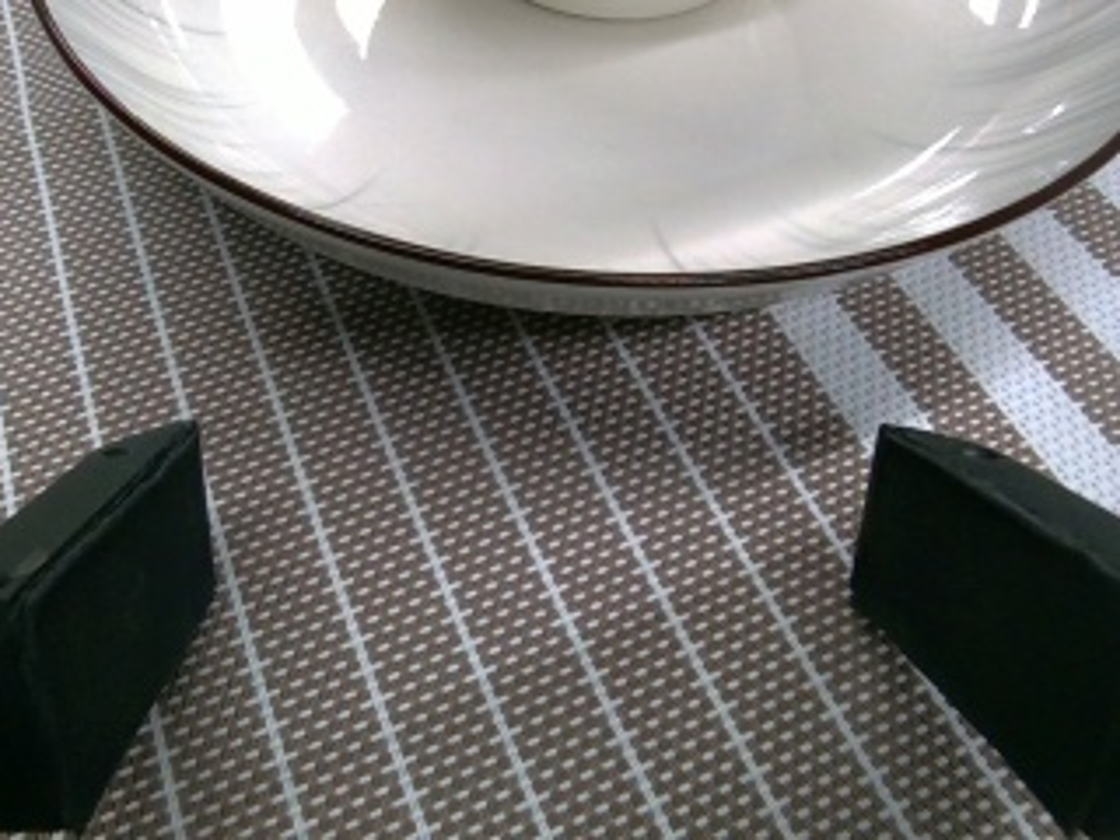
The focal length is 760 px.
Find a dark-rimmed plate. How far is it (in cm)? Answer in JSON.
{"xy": [600, 180], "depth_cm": 12.2}
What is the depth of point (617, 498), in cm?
10.4
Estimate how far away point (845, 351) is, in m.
0.115
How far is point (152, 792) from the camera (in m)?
0.087
